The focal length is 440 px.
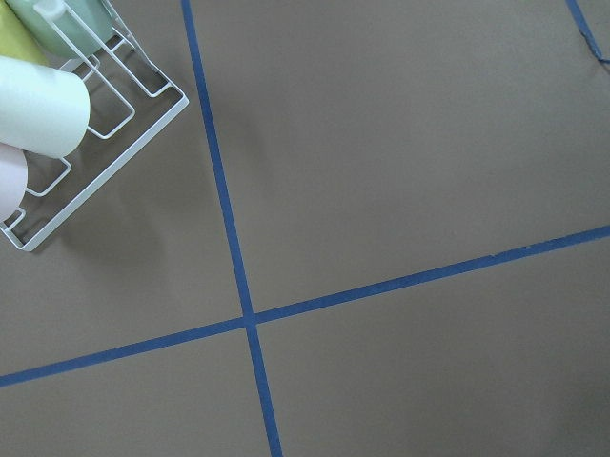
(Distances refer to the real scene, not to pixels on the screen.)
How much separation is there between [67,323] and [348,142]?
0.328 m

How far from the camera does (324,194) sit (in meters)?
0.437

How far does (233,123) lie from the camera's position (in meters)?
0.461

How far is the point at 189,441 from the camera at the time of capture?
397 millimetres

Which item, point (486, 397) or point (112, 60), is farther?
point (112, 60)

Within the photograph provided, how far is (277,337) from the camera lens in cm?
41.1

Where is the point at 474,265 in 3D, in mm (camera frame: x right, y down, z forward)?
(156, 32, 411)

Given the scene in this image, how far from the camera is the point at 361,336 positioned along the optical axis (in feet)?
1.329

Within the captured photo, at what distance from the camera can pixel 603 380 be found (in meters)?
0.381

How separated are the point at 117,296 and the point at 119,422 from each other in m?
0.115

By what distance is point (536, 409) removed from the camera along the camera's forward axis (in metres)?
0.380

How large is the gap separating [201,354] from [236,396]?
0.050 metres

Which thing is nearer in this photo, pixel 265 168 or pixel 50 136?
pixel 50 136

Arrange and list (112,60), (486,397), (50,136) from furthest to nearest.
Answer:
(112,60) → (486,397) → (50,136)

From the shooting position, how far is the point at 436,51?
46.2 centimetres

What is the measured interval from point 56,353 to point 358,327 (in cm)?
28.9

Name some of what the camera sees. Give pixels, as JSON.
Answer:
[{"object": "white wire rack", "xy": [106, 170]}]

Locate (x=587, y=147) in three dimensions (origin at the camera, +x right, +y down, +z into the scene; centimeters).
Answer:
(27.3, -8.1, 42.7)
